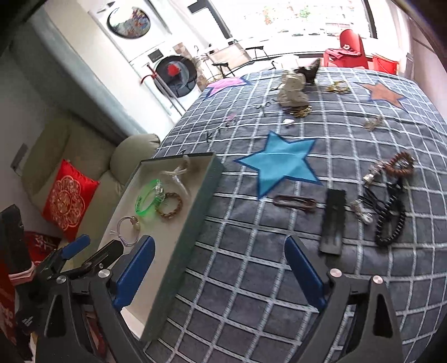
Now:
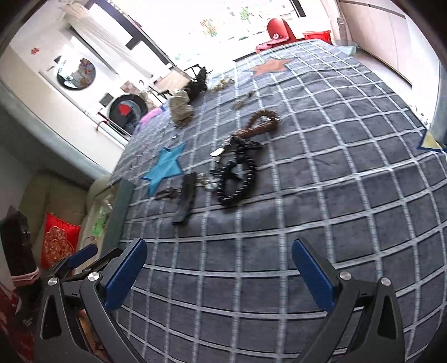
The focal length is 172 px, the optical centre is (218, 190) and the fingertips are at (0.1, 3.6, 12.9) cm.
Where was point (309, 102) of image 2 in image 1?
[429, 160]
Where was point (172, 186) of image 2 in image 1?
[308, 197]
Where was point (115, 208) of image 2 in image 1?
[200, 194]
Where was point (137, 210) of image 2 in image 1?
[233, 207]
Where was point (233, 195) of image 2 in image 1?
[390, 238]
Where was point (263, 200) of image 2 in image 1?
[406, 249]
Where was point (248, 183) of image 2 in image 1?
[400, 228]
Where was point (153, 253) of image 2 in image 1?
[276, 283]
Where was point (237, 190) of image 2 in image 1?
[393, 233]
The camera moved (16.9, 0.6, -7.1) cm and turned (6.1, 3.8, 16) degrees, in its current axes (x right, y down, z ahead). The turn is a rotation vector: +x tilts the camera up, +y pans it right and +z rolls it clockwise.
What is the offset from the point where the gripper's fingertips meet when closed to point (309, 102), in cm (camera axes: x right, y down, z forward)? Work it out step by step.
Match in image 1: (429, 160)
Lens distortion: too large to triangulate
Depth by eye: about 20.2 cm
Right of the camera: about 13.3 cm
Down from the camera: about -13.0 cm
Offset = (right, down, depth) - fingertips = (13.3, -13.0, 20.2) - (0.1, 3.6, 12.9) = (13.2, -16.6, 7.3) cm
Would closing now pinch that exact spot? no
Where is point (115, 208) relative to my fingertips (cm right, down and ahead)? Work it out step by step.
Match in image 1: (200, 194)
Lens distortion: too large to triangulate
Depth by eye: about 29.3 cm
Right of the camera: about -20.2 cm
Down from the camera: about 3.4 cm
Offset = (right, down, depth) - fingertips = (-20.2, 3.4, 29.3) - (0.1, 3.6, 12.9) = (-20.3, -0.2, 16.4) cm
Would closing now pinch that exact spot? no
